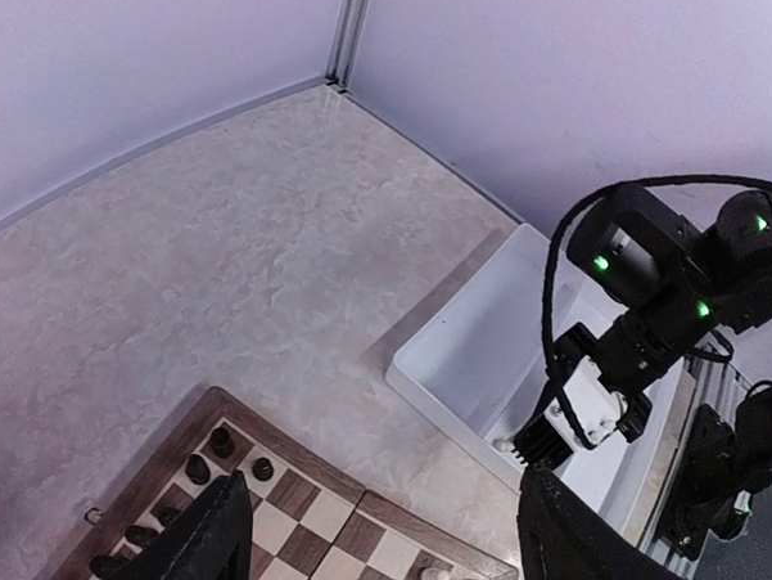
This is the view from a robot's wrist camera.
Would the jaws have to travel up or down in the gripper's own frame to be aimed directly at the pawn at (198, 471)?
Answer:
Down.
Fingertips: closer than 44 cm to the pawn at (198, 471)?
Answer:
Yes.
